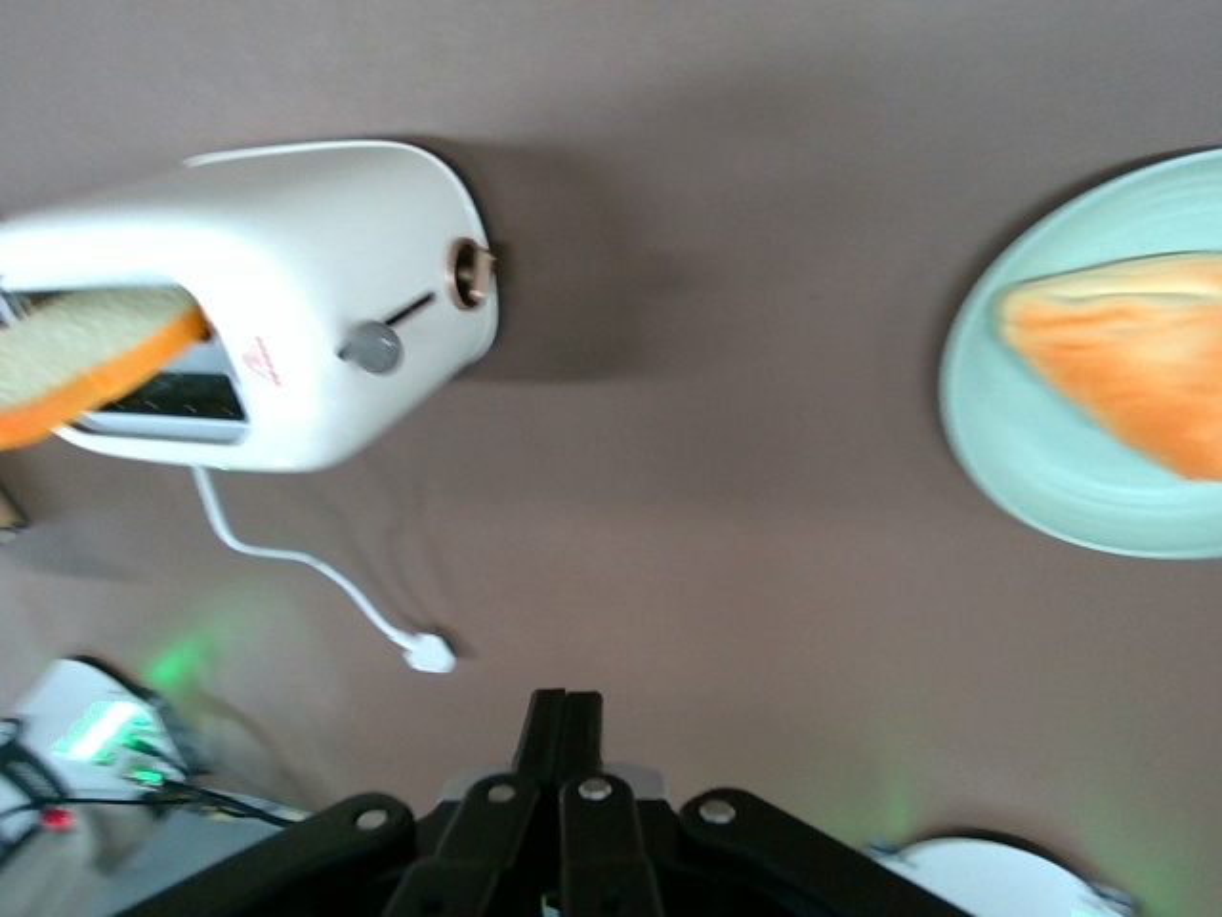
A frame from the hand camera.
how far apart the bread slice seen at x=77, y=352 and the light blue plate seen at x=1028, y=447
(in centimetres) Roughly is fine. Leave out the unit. 45
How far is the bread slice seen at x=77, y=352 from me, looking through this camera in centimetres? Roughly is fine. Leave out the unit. 31
